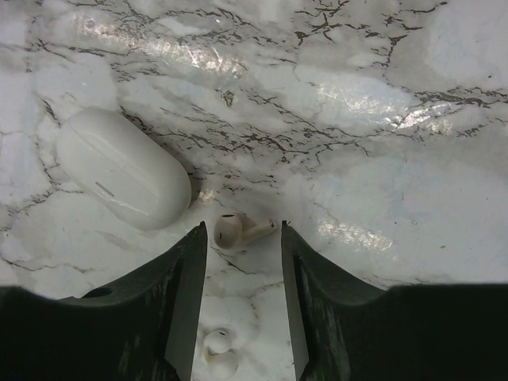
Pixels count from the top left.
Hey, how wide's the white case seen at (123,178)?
around 1.4 inches
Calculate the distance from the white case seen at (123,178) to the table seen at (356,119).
around 4.4 inches
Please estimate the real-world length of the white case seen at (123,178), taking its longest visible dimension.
around 2.5 inches
